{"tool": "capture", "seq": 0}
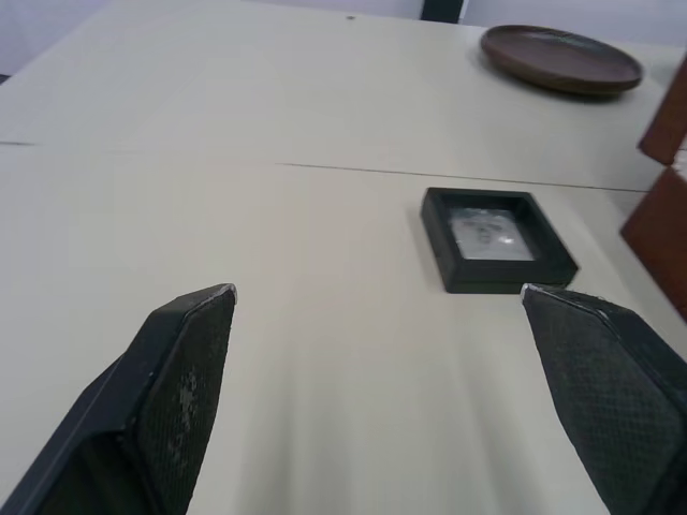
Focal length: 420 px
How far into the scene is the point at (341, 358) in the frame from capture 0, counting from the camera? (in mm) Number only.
185

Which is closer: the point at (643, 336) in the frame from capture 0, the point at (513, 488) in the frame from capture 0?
point at (643, 336) in the frame from capture 0

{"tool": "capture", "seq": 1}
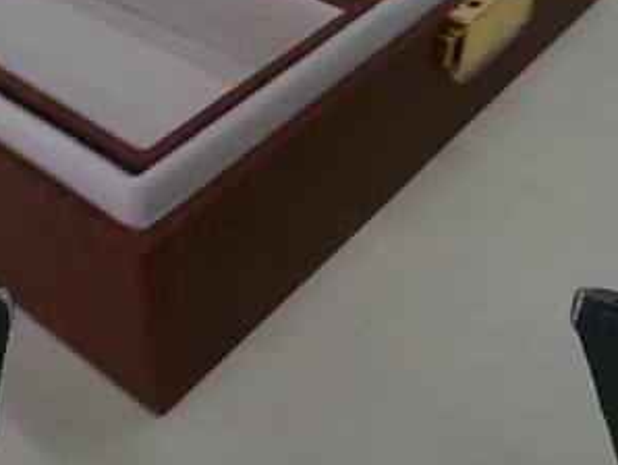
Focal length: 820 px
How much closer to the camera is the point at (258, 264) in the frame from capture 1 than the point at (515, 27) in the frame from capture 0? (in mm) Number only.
379

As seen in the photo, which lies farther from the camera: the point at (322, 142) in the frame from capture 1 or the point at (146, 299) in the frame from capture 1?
point at (322, 142) in the frame from capture 1

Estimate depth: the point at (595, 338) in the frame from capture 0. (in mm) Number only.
73

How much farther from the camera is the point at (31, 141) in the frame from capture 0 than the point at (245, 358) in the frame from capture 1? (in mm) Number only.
110

